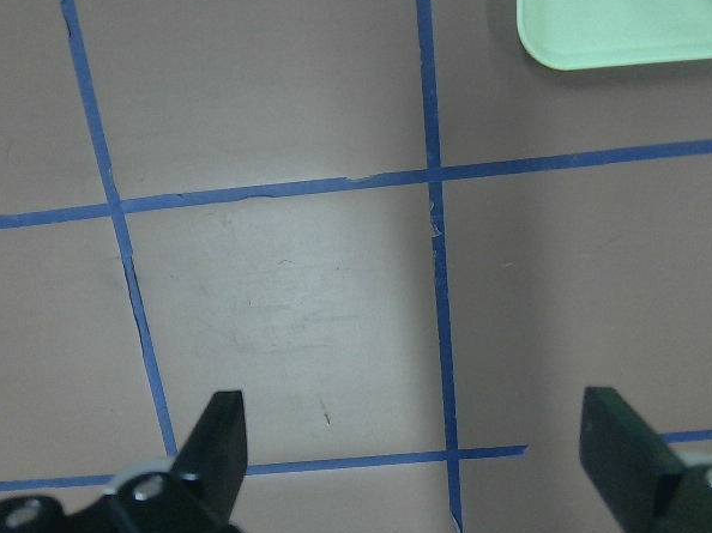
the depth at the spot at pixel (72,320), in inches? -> Its depth is about 17.6 inches.
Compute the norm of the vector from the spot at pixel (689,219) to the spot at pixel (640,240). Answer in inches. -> Roughly 1.5 inches.
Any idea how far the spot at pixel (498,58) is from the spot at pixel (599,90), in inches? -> Roughly 2.9 inches.
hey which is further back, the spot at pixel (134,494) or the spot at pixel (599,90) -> The spot at pixel (599,90), by depth.
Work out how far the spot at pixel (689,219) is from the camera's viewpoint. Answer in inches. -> The spot at pixel (689,219) sits about 15.8 inches away.
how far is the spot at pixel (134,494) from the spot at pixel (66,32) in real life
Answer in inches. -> Estimated: 15.1 inches.
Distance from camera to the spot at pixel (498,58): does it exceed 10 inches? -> Yes.
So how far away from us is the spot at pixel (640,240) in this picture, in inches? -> I'd estimate 16.0 inches.
